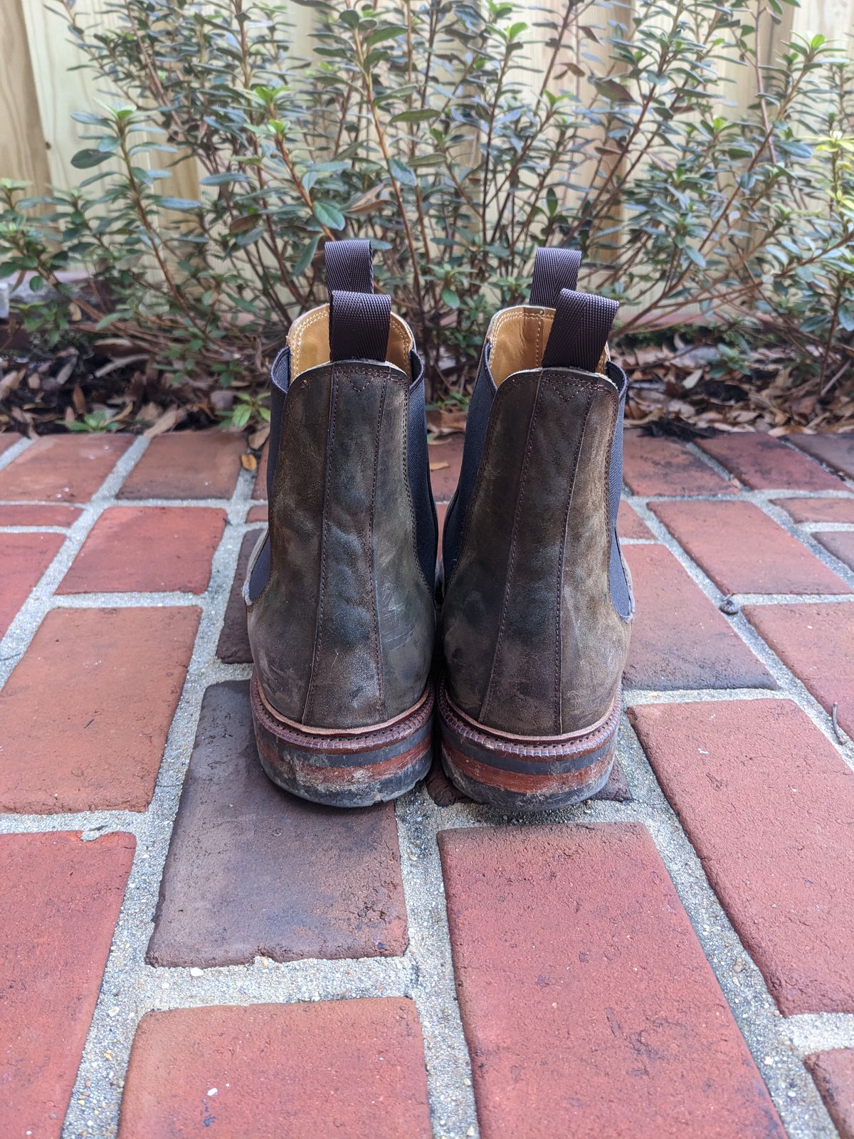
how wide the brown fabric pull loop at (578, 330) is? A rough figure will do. ~2 cm
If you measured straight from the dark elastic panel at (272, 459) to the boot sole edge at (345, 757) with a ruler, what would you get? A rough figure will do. ~14 cm
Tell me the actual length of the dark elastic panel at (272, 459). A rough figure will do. ~12 cm
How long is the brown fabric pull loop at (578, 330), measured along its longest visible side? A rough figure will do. ~3 cm
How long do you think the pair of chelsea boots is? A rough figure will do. ~25 cm
